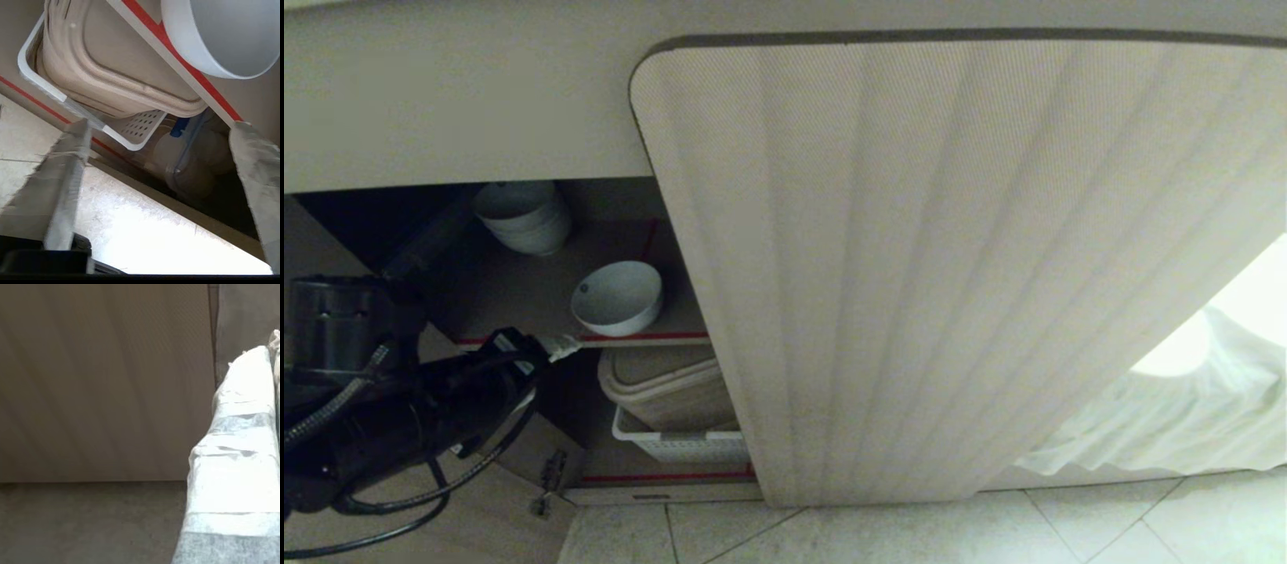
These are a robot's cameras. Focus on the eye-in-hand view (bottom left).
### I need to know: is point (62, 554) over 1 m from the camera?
No.

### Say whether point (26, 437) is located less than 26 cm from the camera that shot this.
No.

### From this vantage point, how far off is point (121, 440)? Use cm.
60.6 cm.

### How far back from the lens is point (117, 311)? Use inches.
15.6 in.

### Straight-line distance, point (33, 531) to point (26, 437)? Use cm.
18.8 cm.

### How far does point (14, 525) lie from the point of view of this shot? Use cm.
76.1 cm.

